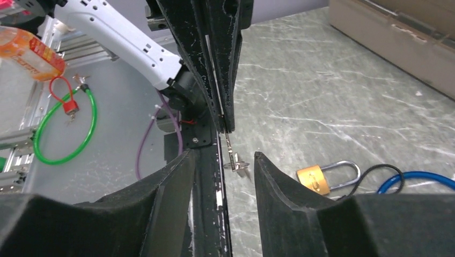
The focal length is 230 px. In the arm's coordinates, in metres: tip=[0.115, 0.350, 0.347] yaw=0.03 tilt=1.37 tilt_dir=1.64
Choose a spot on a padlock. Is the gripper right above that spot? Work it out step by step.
Padlock: pixel (310, 175)
Spot straight below the gripper: (264, 219)
Error right in the image ≈ 0.093 m
Error up in the image ≈ 0.075 m
Image right, in the arm's axes = (cos(yaw), sin(yaw)) = (cos(0.03), sin(0.03)) = (1.000, 0.030)
Image up, in the arm's axes = (-sin(yaw), cos(yaw)) = (-0.030, 1.000)
Move = error right * image right + error up * image up = 0.093 * (1.000, 0.030) + 0.075 * (-0.030, 1.000) = (0.091, 0.078) m
Goal = tip + move = (0.115, 0.350) + (0.091, 0.078) = (0.206, 0.428) m
Length of the move = sqrt(0.091^2 + 0.078^2) = 0.120 m
Lined up (within 0.02 m)? 0.120 >= 0.02, so no
